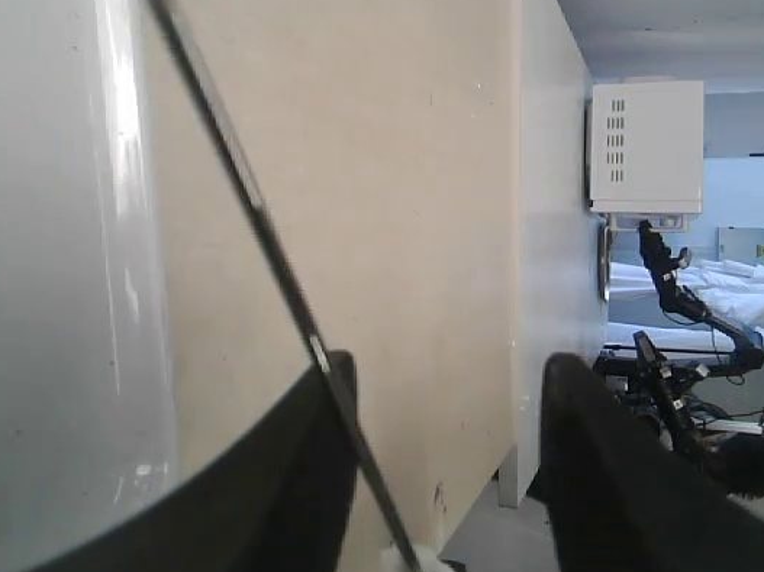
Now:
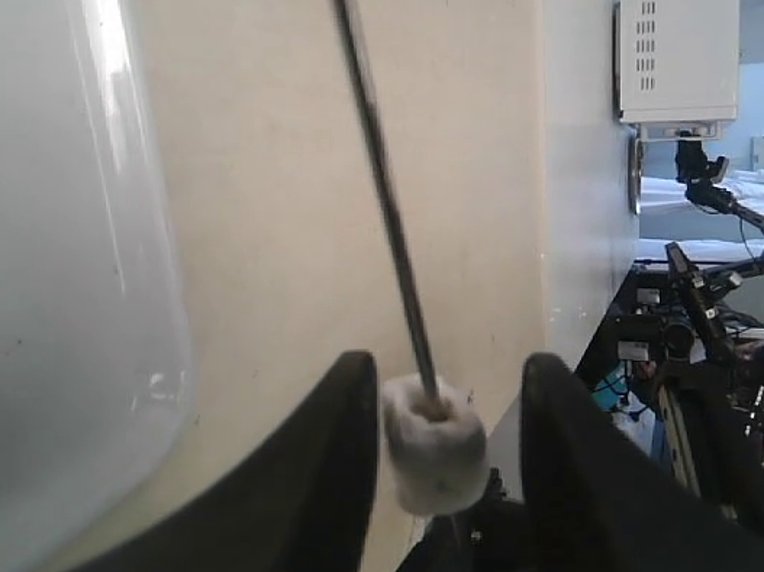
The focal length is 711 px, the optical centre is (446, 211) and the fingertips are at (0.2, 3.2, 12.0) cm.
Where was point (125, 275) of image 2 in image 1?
[120, 366]
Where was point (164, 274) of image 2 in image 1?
[157, 361]
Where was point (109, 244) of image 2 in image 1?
[108, 335]
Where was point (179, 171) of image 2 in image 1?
[178, 266]
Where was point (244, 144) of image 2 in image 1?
[240, 237]
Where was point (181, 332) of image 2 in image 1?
[169, 418]
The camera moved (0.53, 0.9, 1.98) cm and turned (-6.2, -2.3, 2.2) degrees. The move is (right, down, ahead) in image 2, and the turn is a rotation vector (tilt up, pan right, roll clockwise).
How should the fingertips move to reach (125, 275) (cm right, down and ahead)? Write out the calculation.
In image 1: (120, 366)
Lens distortion: small
With the camera's turn undone = (120, 366) rotated by (6.2, 2.3, -2.2) degrees = (164, 296)
Parallax in x = 164 − 125 = 39 px
Pixels from centre = 164 − 446 = -282 px
Depth = (focal length × move right − pixels from centre × move ahead) ÷ parallax = (711 × 0.53 − (-282) × 1.98) ÷ 39 = (376.83 − (-558.36)) ÷ 39 = 935.19 ÷ 39 = 24.0 cm
Right of the camera = (x − centre x) × depth ÷ focal length = (125 − 446) × 24.0 ÷ 711 = -10.8 cm
Down from the camera = (y − centre y) × depth ÷ focal length = (275 − 211) × 24.0 ÷ 711 = 2.2 cm
Offset = (right, down, depth) − fingertips = (-10.8, 2.2, 24.0) − (0.2, 3.2, 12.0) = (-11.0, -1.0, 12.0) cm
Would the fingertips close on that exact spot? no
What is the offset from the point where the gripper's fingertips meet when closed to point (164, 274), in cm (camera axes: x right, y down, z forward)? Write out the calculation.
In image 1: (157, 361)
Lens distortion: small
With the camera's turn undone = (157, 361) rotated by (6.2, 2.3, -2.2) degrees = (199, 291)
Parallax in x = 199 − 164 = 35 px
Pixels from centre = 199 − 446 = -247 px
Depth = (focal length × move right − pixels from centre × move ahead) ÷ parallax = (711 × 0.53 − (-247) × 1.98) ÷ 35 = (376.83 − (-489.06)) ÷ 35 = 865.89 ÷ 35 = 24.7 cm
Right of the camera = (x − centre x) × depth ÷ focal length = (164 − 446) × 24.7 ÷ 711 = -9.8 cm
Down from the camera = (y − centre y) × depth ÷ focal length = (274 − 211) × 24.7 ÷ 711 = 2.2 cm
Offset = (right, down, depth) − fingertips = (-9.8, 2.2, 24.7) − (0.2, 3.2, 12.0) = (-10.0, -1.0, 12.7) cm
Would the fingertips close on that exact spot? no
